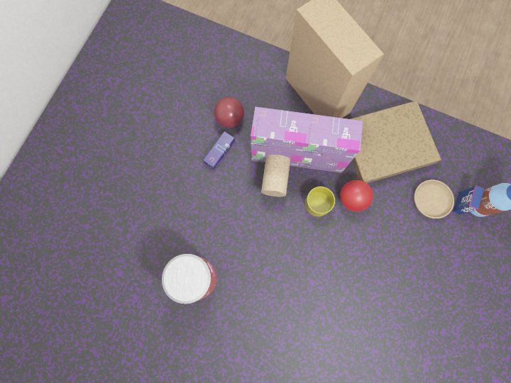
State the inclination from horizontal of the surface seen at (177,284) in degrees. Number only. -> 0
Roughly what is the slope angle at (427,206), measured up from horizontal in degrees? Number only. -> 0
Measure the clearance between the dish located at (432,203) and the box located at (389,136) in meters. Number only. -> 0.028
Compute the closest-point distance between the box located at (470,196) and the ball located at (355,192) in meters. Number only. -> 0.158
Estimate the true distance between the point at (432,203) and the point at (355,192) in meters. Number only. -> 0.164
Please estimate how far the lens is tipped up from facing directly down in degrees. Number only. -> 13
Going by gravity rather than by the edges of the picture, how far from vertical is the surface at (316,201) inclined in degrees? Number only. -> 90
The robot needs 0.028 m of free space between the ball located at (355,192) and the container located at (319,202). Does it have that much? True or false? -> false
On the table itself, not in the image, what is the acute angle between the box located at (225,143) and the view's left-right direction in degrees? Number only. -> 56
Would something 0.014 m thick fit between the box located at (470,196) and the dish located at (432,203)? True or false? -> false
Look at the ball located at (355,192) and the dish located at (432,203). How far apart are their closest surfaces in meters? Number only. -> 0.083
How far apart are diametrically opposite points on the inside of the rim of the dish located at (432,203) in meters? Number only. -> 0.068
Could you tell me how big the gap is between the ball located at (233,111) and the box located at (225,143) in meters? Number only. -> 0.008
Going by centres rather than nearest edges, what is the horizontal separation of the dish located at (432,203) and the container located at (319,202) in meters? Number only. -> 0.212
